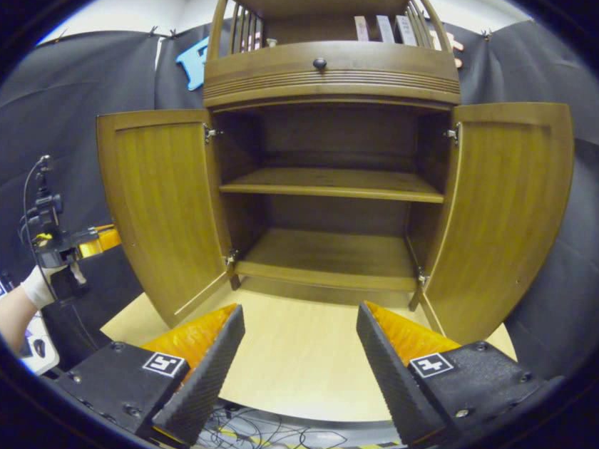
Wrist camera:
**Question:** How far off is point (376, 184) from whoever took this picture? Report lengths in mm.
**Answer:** 507 millimetres

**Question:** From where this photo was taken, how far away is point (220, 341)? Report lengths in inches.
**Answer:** 3.9 inches

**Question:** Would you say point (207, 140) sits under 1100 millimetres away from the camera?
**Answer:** yes

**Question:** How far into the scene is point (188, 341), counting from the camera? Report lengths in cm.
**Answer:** 9.1 centimetres

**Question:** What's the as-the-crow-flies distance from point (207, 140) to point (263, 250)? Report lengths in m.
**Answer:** 0.431 metres

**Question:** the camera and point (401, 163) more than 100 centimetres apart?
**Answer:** no

